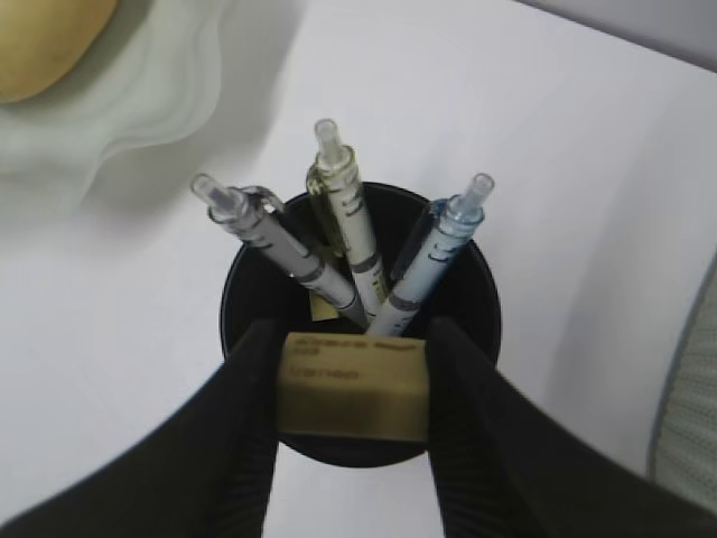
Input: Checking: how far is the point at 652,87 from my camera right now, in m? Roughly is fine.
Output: 0.26
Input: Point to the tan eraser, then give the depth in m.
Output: 354,386, 0.10 m
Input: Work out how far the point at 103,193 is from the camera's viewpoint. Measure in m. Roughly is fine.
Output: 0.26
